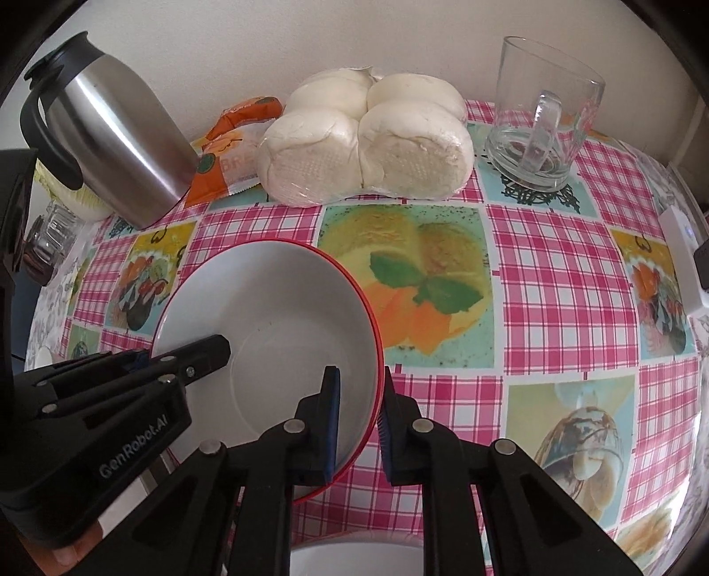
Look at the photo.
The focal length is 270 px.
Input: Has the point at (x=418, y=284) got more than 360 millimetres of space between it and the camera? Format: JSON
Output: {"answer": false}
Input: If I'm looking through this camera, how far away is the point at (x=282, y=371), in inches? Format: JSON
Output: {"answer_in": 6.1}
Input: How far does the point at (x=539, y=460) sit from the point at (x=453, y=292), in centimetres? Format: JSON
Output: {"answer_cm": 11.8}
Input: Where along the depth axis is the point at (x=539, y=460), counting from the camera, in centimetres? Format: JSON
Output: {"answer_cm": 11.1}
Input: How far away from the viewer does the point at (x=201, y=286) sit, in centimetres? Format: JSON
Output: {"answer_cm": 12.7}
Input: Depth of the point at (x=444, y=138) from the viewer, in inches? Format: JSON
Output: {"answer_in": 5.0}
